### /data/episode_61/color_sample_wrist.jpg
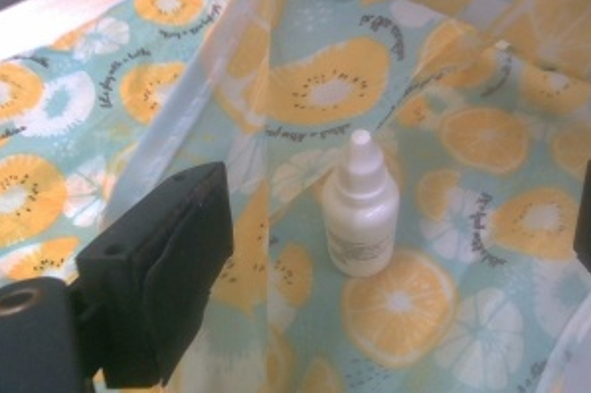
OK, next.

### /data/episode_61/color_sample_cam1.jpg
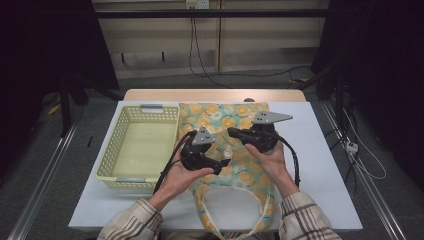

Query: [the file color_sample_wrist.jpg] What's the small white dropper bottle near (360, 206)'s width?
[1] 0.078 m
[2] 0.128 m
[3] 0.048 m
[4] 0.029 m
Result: [4] 0.029 m
